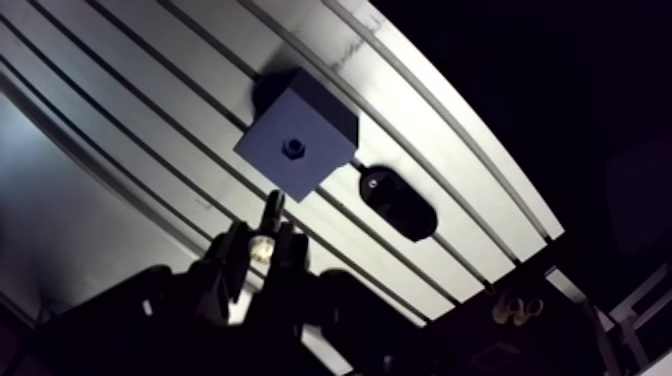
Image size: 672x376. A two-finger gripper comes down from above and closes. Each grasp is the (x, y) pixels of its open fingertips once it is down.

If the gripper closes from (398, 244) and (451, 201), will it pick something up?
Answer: Yes

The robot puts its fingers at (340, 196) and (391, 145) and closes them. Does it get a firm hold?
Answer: No

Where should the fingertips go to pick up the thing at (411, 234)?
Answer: [[392, 238], [440, 197]]

